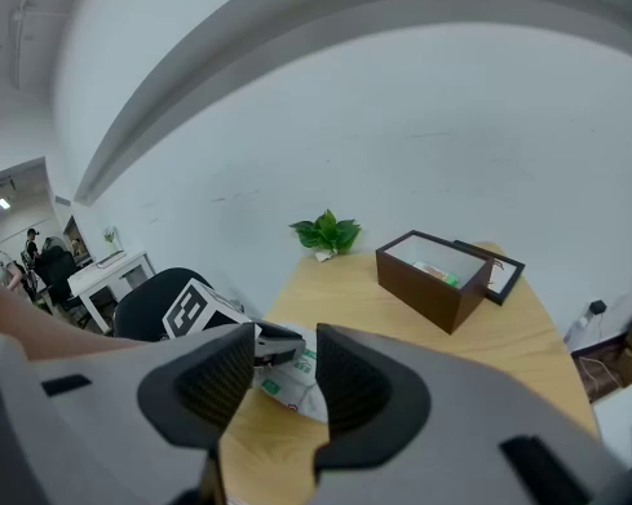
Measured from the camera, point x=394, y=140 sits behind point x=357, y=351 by 363 mm.
